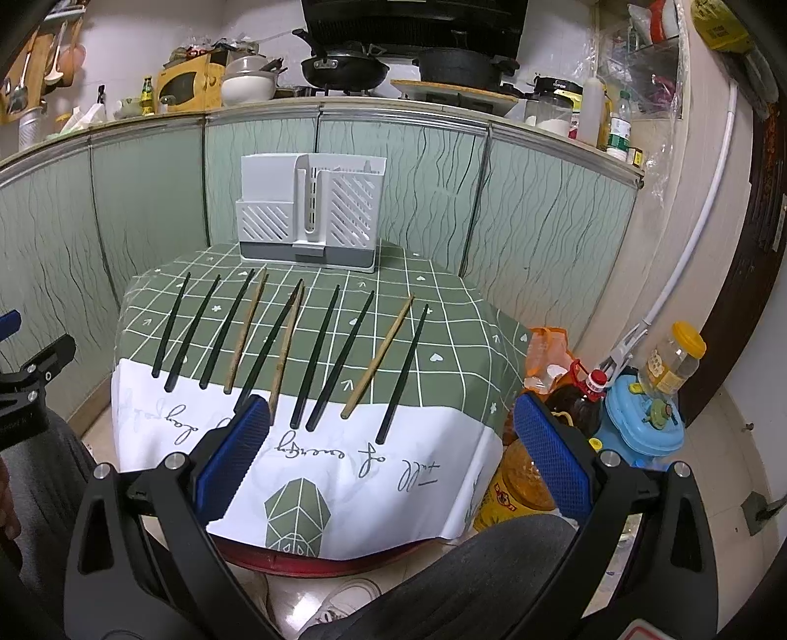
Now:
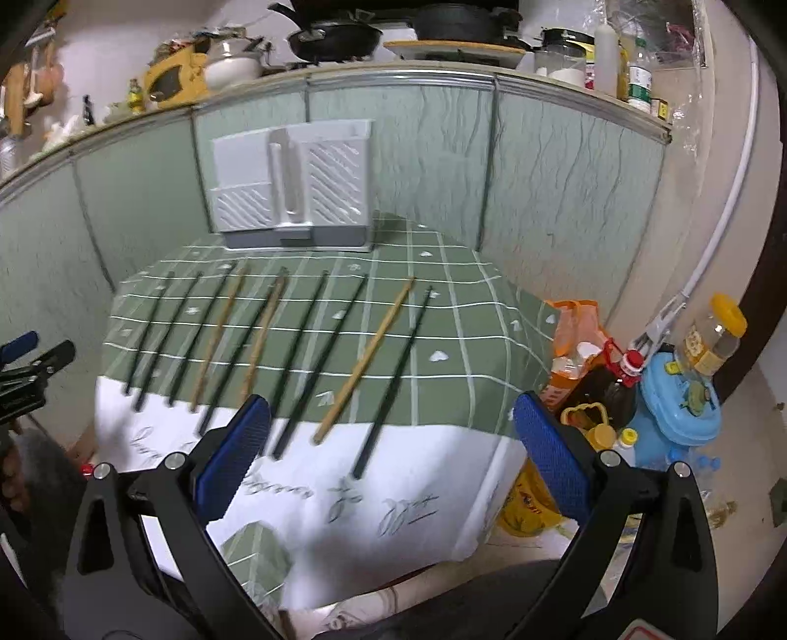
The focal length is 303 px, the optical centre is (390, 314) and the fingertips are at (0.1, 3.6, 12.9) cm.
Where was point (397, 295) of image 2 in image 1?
[400, 309]
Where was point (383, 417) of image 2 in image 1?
[396, 400]
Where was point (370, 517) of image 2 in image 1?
[392, 473]
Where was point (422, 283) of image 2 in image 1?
[419, 302]
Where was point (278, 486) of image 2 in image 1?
[314, 450]
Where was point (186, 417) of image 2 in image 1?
[221, 397]
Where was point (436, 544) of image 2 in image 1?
[434, 515]
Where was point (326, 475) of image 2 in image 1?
[355, 441]
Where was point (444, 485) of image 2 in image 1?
[445, 457]
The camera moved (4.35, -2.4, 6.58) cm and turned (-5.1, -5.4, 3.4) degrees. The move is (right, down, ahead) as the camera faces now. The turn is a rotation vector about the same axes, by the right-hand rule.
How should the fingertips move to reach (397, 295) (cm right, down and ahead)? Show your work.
In image 1: (400, 309)
Lens distortion: small
Corrected for the turn = (400, 309) rotated by (5.1, 5.4, -3.4) degrees = (428, 280)
Parallax in x = 428 - 397 = 31 px
Pixels from centre = 428 - 390 = 38 px
Depth = (focal length * move right - pixels from centre * move ahead) / parallax = (303 * 4.35 - 38 * 6.58) / 31 = (1318.05 - 250.04) / 31 = 1068.01 / 31 = 34.5 cm
Right of the camera = (x - centre x) * depth / focal length = (397 - 390) * 34.5 / 303 = 0.8 cm
Down from the camera = (y - centre y) * depth / focal length = (295 - 314) * 34.5 / 303 = -2.2 cm
From the fingertips = (right, down, depth) - fingertips = (0.8, -2.2, 34.5) - (0.1, 3.6, 12.9) = (0.7, -5.8, 21.6) cm
Would closing now pinch that exact spot? no
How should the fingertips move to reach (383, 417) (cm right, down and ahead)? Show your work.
In image 1: (396, 400)
Lens distortion: small
Corrected for the turn = (396, 400) rotated by (5.1, 5.4, -3.4) degrees = (429, 371)
Parallax in x = 429 - 383 = 46 px
Pixels from centre = 429 - 390 = 39 px
Depth = (focal length * move right - pixels from centre * move ahead) / parallax = (303 * 4.35 - 39 * 6.58) / 46 = (1318.05 - 256.62) / 46 = 1061.43 / 46 = 23.1 cm
Right of the camera ~ -0.6 cm
Down from the camera ~ 8.1 cm
From the fingertips = (right, down, depth) - fingertips = (-0.6, 8.1, 23.1) - (0.1, 3.6, 12.9) = (-0.7, 4.5, 10.2) cm
Would closing now pinch that exact spot? no
